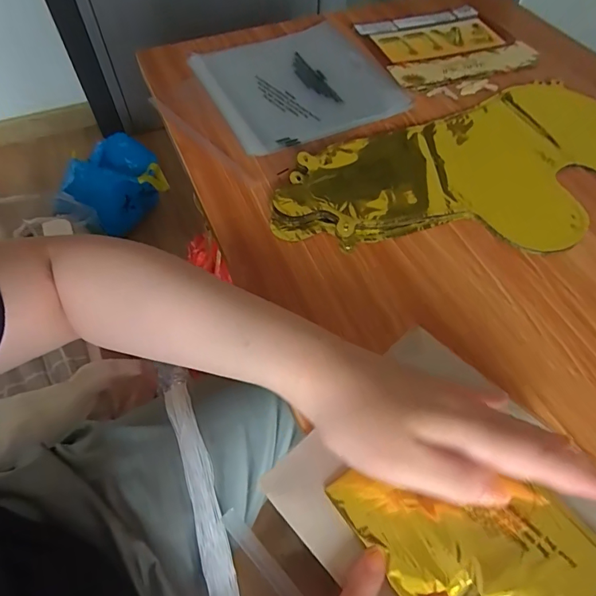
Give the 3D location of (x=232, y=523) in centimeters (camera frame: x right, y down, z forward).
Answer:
(-7.4, 25.8, 47.7)

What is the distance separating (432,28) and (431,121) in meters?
0.206

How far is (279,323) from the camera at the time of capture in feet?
0.843

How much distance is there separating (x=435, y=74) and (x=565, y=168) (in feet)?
0.625

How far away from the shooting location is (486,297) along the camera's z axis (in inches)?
13.18

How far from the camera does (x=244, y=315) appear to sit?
10.36 inches

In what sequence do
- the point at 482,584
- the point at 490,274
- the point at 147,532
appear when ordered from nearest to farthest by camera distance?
the point at 482,584
the point at 490,274
the point at 147,532

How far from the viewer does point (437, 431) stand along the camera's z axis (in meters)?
0.208

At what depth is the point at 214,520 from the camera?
0.440 metres

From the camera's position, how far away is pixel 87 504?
40.7 centimetres

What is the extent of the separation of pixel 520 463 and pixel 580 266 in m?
0.225

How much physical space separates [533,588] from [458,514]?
0.048 meters

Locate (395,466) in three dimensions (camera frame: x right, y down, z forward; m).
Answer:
(0.048, 0.083, 0.205)

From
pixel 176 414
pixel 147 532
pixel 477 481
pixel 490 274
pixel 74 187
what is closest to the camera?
pixel 477 481

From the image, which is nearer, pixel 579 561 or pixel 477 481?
pixel 477 481

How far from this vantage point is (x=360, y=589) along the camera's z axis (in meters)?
0.219

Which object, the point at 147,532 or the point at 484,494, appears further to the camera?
the point at 147,532

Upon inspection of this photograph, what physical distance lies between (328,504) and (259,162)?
1.010ft

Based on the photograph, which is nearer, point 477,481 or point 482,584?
point 477,481

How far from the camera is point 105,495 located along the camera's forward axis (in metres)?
0.417

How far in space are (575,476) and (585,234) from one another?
24.9cm

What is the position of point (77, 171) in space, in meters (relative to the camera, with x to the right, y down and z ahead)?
(-0.655, -0.375, 1.241)

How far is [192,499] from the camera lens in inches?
17.37
